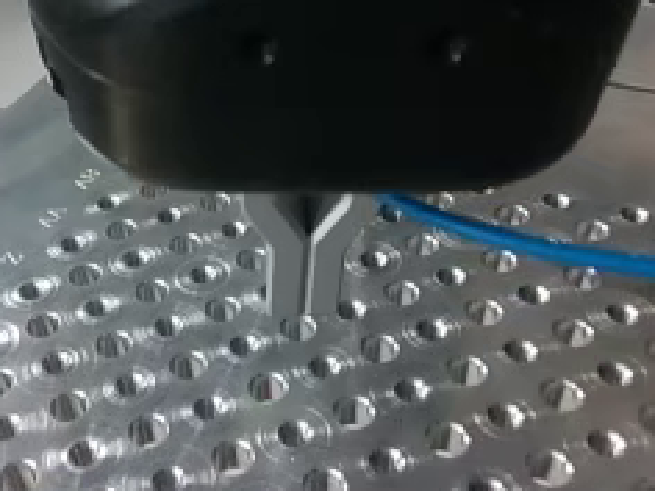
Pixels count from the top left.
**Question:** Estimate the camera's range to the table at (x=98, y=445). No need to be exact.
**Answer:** Roughly 7 in.

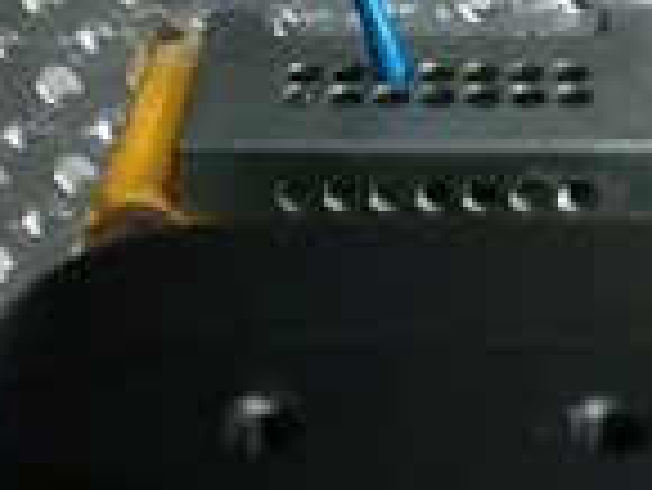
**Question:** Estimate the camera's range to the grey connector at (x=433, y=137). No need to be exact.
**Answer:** Roughly 5 in.

